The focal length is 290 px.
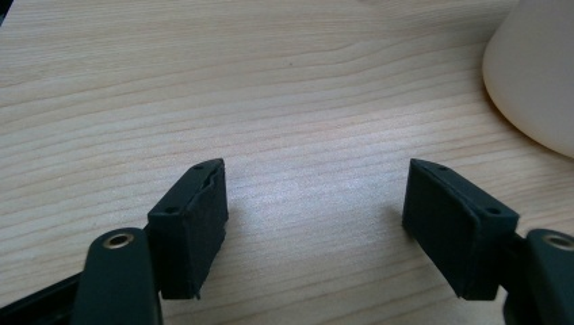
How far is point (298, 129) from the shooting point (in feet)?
0.414

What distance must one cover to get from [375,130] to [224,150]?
6.5 cm

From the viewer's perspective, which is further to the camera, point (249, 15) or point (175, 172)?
point (249, 15)

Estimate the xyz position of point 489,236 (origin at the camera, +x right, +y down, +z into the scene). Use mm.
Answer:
(44, 16, 64)

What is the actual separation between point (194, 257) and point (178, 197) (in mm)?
14

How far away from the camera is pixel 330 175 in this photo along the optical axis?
0.115 m

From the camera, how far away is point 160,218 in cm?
6.2

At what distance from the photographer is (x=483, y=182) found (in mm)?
114

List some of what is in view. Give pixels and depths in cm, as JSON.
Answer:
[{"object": "mug", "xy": [535, 75], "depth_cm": 11.0}]

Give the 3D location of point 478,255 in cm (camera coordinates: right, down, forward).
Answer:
(4.3, 2.1, 6.6)

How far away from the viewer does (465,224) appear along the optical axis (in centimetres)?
6.8

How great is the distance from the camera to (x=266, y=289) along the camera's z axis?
95 mm

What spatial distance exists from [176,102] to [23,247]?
77 millimetres

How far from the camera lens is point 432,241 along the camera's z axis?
0.080 m

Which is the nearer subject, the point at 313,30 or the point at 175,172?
the point at 175,172

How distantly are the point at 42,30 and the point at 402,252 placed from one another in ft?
0.690

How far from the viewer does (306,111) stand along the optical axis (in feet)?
0.430

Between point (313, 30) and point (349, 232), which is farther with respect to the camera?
point (313, 30)
